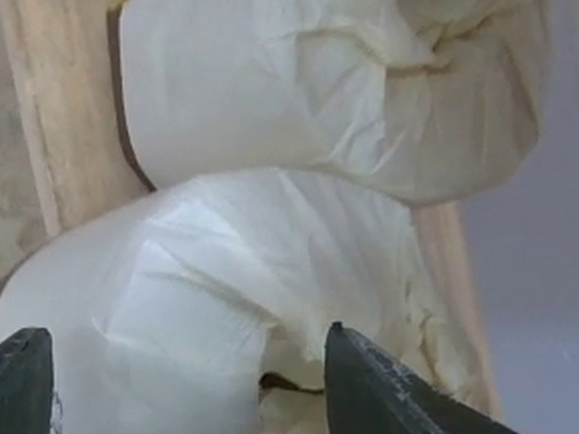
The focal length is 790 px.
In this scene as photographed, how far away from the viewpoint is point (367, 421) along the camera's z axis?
111 mm

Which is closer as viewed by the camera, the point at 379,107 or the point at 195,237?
the point at 195,237

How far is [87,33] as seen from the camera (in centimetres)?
28.2

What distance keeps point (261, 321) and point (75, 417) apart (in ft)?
0.148

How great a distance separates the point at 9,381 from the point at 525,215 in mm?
435

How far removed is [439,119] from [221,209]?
3.07 inches

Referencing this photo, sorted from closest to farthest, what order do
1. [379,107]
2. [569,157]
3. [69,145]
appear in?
[379,107] → [69,145] → [569,157]

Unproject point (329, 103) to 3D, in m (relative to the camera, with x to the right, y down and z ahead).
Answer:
(0.009, -0.028, 0.200)

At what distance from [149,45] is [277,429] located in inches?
5.34

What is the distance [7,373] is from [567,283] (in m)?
0.421

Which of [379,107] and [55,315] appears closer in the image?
[55,315]

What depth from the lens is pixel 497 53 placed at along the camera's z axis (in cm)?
23.4

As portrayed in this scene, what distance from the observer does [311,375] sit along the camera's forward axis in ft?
0.562

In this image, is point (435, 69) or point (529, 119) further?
point (529, 119)

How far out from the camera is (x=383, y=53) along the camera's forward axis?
0.668 ft

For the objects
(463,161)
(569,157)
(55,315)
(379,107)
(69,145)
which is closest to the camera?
(55,315)

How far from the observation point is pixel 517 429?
1.694 feet

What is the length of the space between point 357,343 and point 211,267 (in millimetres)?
42

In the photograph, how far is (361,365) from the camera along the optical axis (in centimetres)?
12.2

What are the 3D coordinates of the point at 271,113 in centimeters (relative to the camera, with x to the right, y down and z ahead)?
(-0.5, -2.7, 20.4)

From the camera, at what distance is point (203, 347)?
15.8cm

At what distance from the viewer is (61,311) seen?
6.98 inches

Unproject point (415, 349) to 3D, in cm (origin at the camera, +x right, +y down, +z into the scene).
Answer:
(2.8, 3.0, 18.4)
